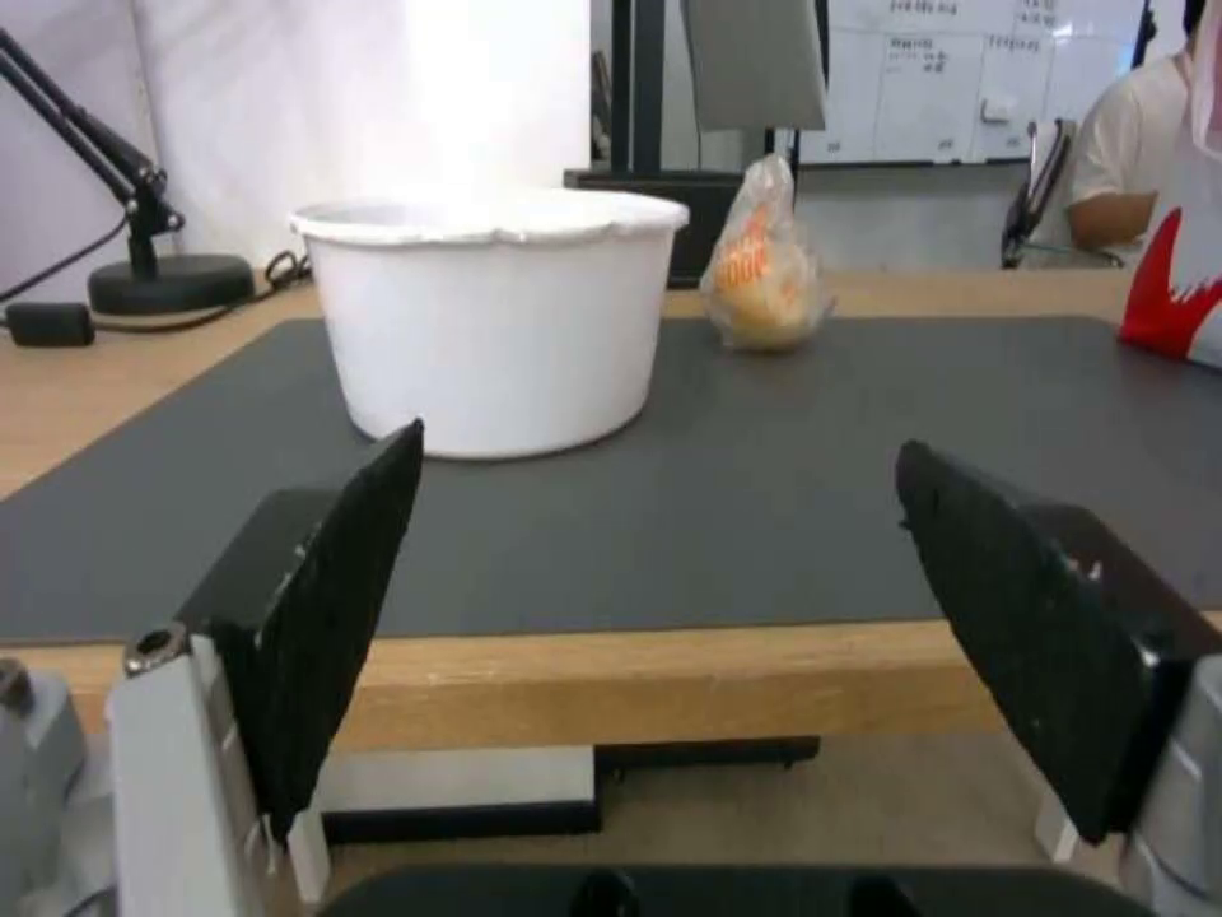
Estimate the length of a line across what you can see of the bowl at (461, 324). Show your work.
Real size ≈ 18.5 cm
Endpoints: (325, 324), (660, 324)
Size in pixels = 660 - 325 = 335 px
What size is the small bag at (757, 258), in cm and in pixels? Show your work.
Real size ≈ 8.1 cm
Endpoints: (704, 275), (807, 243)
Size in pixels = sqrt((807 - 704)^2 + (275 - 243)^2) = 108 px
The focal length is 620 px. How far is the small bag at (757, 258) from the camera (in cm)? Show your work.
Distance = focal length * real size / size in pixels = 620 * 8.1 / 108 = 46.5 cm
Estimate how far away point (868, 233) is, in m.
3.006
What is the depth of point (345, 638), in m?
0.097
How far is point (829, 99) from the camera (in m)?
2.693
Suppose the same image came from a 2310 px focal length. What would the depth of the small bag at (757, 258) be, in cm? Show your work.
Distance = focal length * real size / size in pixels = 2310 * 8.1 / 108 = 173.2 cm
